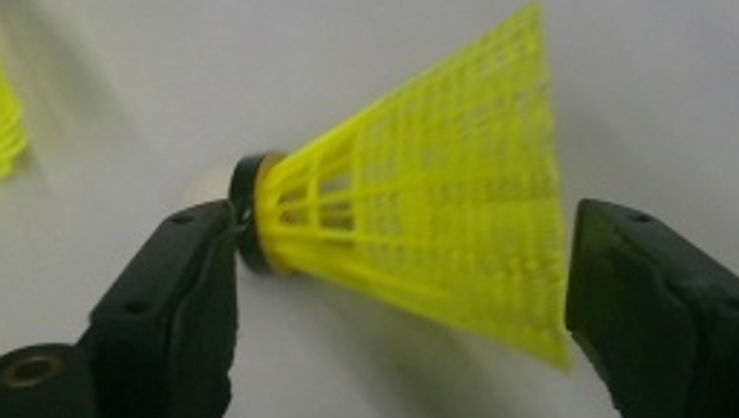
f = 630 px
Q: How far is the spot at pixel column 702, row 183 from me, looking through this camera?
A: 0.146 m
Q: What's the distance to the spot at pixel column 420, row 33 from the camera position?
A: 0.161 m
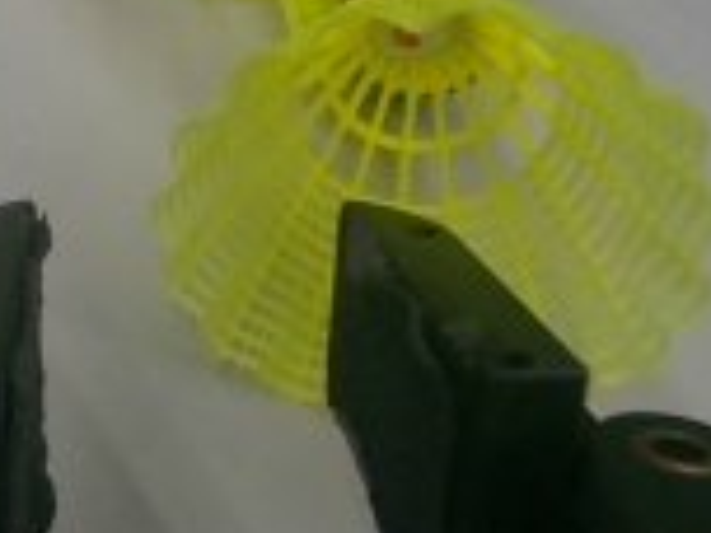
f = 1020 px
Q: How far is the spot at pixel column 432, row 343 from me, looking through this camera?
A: 0.083 m
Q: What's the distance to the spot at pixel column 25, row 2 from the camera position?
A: 0.169 m
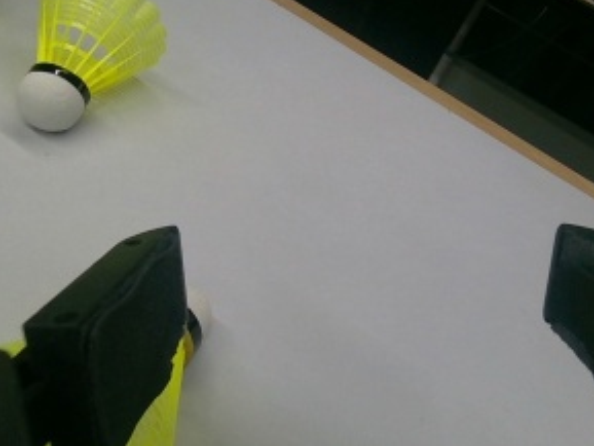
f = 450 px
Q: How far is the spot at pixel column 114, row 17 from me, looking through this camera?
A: 0.225 m
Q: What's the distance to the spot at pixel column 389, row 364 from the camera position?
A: 0.188 m
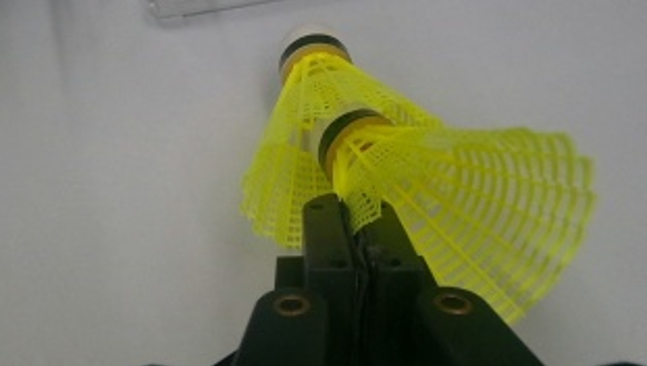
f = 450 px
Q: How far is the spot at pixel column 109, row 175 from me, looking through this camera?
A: 0.159 m
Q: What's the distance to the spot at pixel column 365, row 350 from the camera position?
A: 0.079 m
